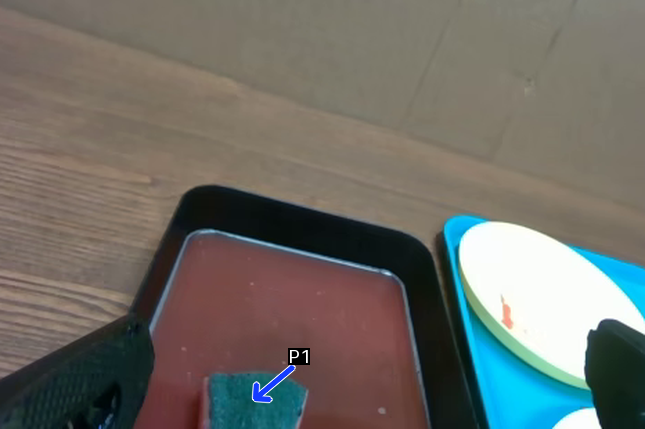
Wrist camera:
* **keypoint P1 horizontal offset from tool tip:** left 5.4 centimeters
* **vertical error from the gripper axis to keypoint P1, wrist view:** down 11.2 centimeters
